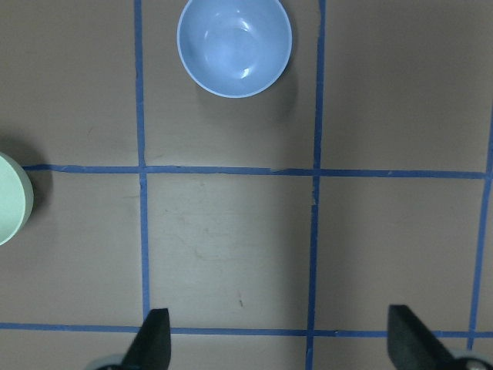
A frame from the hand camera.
**Is the blue bowl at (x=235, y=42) beyond where the jaws end up after a 70 cm advance along their pointing direction?**
no

**Up or down in my own frame, to aim at the blue bowl? Use a full sentence.**
From the wrist cam's viewpoint, getting the tool on the blue bowl means going up.

**hmm, the blue bowl... left of my hand or right? Use a full sentence.**
Relative to my fingers, the blue bowl is on my left.

